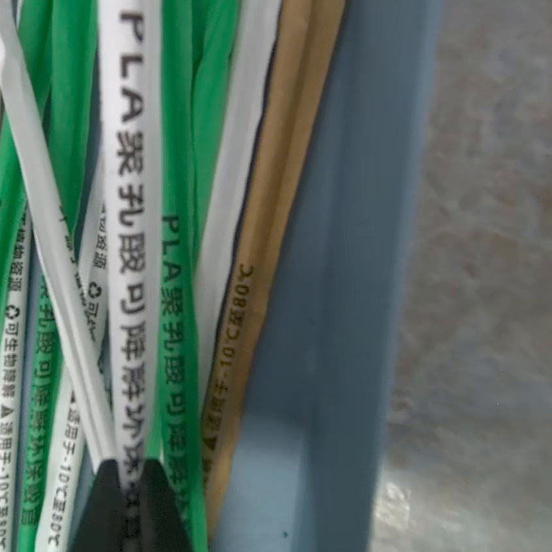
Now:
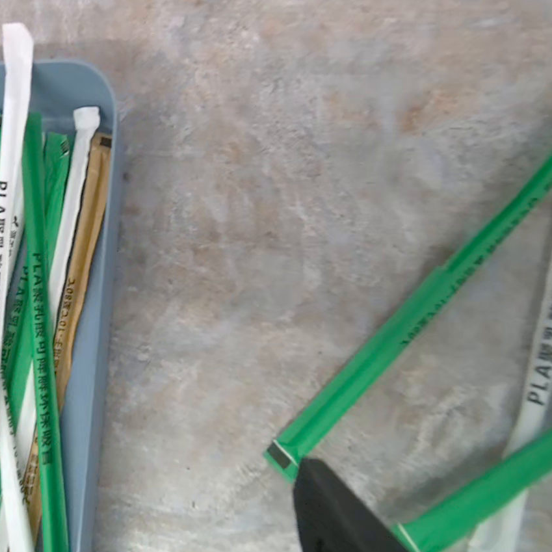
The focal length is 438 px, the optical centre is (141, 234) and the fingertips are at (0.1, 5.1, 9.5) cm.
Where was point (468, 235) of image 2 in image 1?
out of view
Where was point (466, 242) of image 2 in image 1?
out of view
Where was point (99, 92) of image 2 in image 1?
out of view
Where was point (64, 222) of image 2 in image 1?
[229, 144]
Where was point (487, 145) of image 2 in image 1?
out of view
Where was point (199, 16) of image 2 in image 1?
out of view
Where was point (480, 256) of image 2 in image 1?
out of view
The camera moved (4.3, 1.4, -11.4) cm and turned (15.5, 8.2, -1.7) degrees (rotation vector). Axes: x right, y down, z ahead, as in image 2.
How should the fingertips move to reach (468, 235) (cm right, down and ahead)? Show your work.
Same point in image 1: out of view, so can't triangulate
Estimated depth ~ 18.7 cm
Right of the camera = (x - centre x) * depth / focal length = (468 - 141) * 18.7 / 438 = 14.0 cm
Down from the camera = (y - centre y) * depth / focal length = (235 - 234) * 18.7 / 438 = 0.0 cm
Offset = (right, down, depth) - fingertips = (14.0, 0.0, 18.7) - (0.1, 5.1, 9.5) = (13.9, -5.1, 9.2) cm
Between the fingers? no
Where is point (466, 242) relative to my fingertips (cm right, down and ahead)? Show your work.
Same point in image 1: out of view, so can't triangulate
Estimated depth ~ 17.9 cm
Right of the camera = (x - centre x) * depth / focal length = (466 - 141) * 17.9 / 438 = 13.3 cm
Down from the camera = (y - centre y) * depth / focal length = (242 - 234) * 17.9 / 438 = 0.3 cm
Offset = (right, down, depth) - fingertips = (13.3, 0.3, 17.9) - (0.1, 5.1, 9.5) = (13.2, -4.8, 8.4) cm
Between the fingers? no
